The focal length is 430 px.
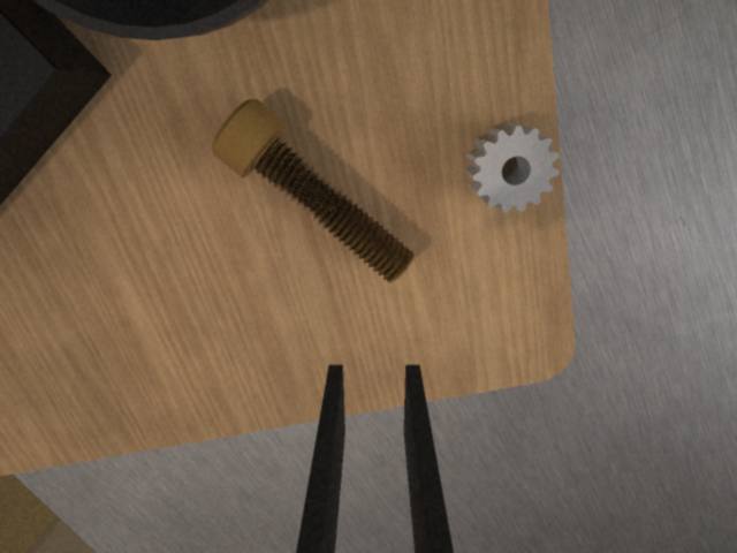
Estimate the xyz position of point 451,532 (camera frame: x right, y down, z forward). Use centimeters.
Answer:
(4.7, 14.3, 24.0)

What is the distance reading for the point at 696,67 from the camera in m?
0.151

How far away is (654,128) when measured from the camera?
0.159m

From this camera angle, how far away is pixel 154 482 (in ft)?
0.769

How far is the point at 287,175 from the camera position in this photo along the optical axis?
15.3cm

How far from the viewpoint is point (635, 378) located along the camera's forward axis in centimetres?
19.9

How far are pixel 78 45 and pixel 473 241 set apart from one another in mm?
161

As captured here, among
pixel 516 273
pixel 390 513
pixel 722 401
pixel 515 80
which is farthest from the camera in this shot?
pixel 390 513

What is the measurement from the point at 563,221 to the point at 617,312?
50 mm

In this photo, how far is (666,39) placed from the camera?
0.148 metres

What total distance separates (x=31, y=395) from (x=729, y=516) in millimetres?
365

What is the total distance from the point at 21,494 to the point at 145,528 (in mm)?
1707

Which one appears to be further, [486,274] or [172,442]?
[172,442]

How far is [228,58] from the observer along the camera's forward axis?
15.5 cm

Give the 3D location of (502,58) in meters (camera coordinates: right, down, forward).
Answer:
(0.047, -0.077, 0.152)

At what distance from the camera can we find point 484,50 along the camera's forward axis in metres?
0.151

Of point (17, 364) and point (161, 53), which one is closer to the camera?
point (161, 53)
